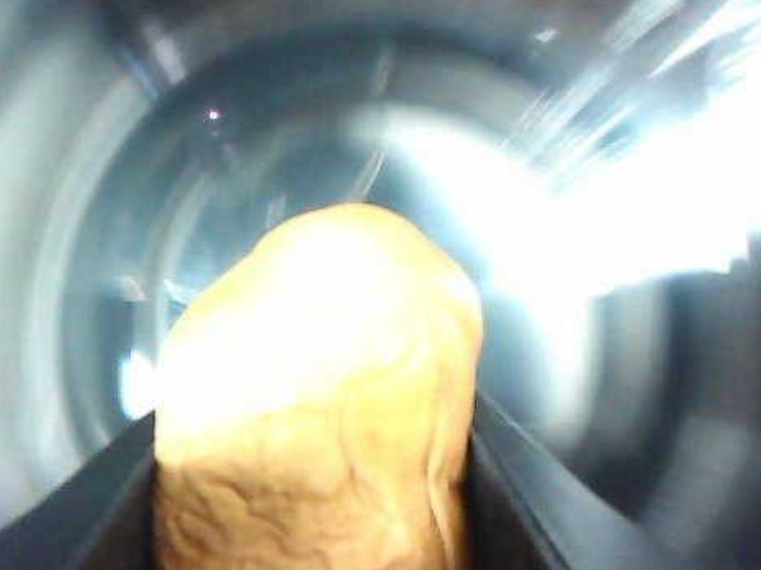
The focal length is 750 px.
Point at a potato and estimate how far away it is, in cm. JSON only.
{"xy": [316, 372], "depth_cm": 9.1}
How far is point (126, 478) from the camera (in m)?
0.094
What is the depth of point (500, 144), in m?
0.230
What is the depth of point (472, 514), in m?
0.098
